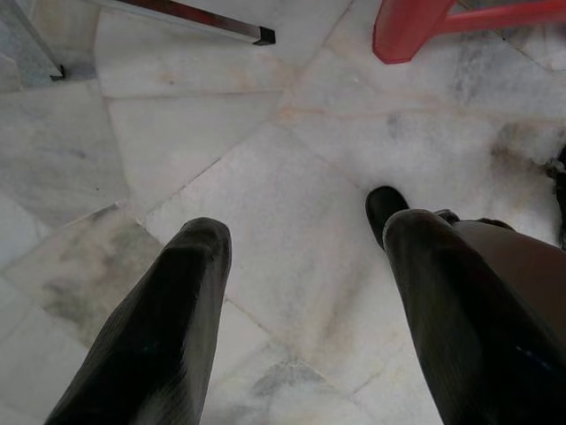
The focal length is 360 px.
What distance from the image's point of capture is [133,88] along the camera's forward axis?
65.3 cm

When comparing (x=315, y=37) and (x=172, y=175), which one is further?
(x=172, y=175)

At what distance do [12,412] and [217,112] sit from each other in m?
0.845

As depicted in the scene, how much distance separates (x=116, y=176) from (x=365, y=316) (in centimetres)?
53.8

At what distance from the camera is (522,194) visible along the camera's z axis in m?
0.599

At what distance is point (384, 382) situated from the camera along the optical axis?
2.197 feet

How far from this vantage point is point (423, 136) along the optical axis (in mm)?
604

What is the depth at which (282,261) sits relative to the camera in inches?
26.10

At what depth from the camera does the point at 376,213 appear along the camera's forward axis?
23.88 inches

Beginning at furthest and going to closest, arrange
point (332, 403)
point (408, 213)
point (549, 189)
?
point (332, 403)
point (549, 189)
point (408, 213)

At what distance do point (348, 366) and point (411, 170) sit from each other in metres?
0.378

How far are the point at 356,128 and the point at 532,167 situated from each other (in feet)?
0.966

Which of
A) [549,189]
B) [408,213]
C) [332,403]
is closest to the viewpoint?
[408,213]

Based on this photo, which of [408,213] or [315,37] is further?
[315,37]

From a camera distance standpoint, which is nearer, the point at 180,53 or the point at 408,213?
the point at 408,213

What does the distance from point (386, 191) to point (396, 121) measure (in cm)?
11.9

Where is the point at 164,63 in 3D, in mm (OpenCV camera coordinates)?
(-223, -268, 638)

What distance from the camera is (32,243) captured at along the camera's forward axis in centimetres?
73.9

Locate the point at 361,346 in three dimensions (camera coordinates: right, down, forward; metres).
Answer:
(0.134, 0.247, 0.665)

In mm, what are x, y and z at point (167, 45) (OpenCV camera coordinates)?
(-215, -297, 632)

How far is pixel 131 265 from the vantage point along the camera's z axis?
2.329 ft

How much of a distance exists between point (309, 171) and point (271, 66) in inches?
7.50

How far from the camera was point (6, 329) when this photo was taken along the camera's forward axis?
2.597 ft
